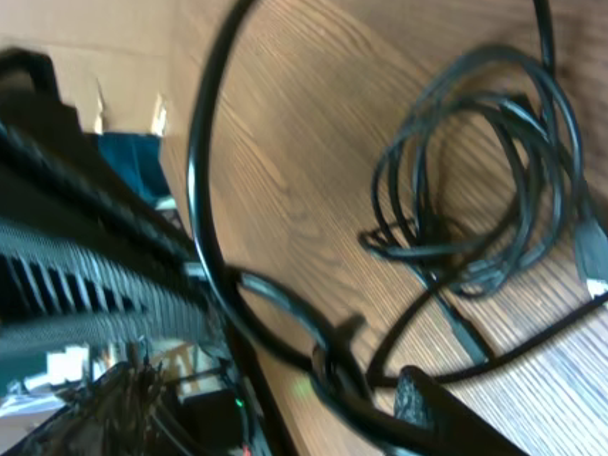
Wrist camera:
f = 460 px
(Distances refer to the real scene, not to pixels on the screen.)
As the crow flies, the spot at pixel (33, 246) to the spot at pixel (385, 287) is 25.5cm.
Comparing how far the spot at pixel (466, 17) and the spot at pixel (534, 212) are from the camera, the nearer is the spot at pixel (534, 212).
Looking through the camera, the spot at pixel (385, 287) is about 32.4cm away.
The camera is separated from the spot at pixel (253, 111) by 49.4cm.
